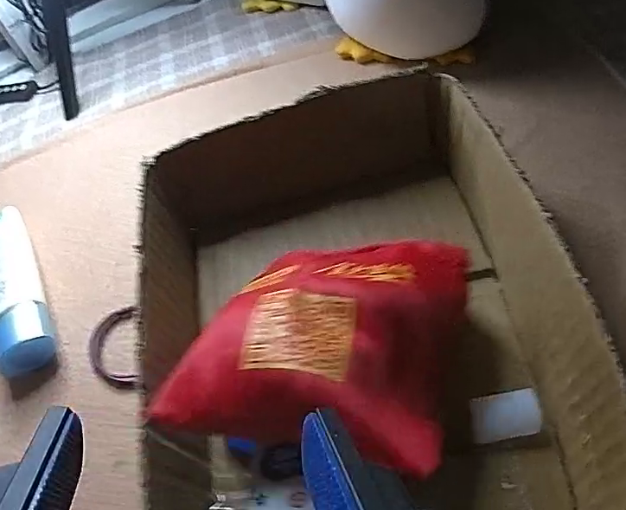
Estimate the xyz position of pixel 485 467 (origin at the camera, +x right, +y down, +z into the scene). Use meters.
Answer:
(0.077, 0.086, 0.206)

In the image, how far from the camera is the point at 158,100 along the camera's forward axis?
0.41 m

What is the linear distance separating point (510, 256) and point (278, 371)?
0.404ft

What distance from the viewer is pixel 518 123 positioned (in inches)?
12.55

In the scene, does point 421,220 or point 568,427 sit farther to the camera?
point 421,220

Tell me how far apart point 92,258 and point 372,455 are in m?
0.23

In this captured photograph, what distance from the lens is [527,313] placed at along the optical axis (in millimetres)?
228

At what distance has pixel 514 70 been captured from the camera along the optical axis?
0.35m

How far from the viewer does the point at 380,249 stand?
0.743 ft

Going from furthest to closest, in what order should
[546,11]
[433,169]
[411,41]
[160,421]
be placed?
1. [546,11]
2. [411,41]
3. [433,169]
4. [160,421]

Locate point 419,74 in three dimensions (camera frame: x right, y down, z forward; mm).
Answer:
(58, -92, 264)

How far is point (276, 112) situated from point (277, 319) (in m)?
0.12

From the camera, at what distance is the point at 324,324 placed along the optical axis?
0.20 metres

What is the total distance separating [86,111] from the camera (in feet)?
1.43

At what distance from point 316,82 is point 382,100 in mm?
119

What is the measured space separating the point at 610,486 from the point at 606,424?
23mm

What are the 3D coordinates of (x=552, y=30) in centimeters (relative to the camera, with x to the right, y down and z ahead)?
(19.7, -17.4, 36.8)

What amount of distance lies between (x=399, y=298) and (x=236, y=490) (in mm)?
112

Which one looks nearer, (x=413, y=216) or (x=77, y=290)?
(x=413, y=216)

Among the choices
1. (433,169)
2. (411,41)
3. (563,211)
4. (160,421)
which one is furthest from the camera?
(411,41)

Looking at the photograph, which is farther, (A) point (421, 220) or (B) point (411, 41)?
(B) point (411, 41)

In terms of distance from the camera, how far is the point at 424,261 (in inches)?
8.53

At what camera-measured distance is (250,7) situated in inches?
18.23
